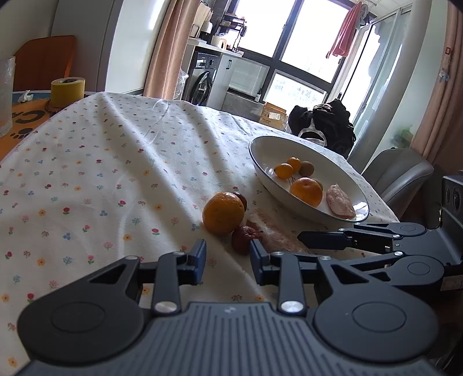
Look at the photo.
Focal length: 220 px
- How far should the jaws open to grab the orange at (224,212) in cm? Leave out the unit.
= 4
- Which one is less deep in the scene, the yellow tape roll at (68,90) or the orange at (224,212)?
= orange
